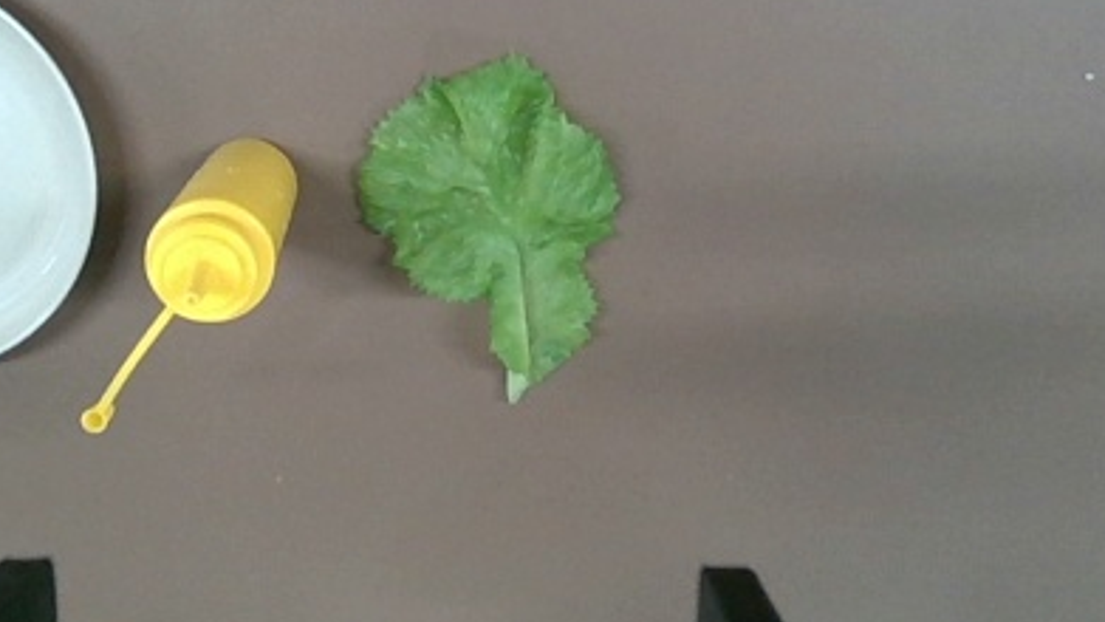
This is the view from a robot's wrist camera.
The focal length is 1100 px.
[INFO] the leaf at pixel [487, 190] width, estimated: 13.6 cm
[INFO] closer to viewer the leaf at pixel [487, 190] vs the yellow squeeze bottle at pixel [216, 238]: the yellow squeeze bottle
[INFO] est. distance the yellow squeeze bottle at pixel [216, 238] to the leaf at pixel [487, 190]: 15.4 cm
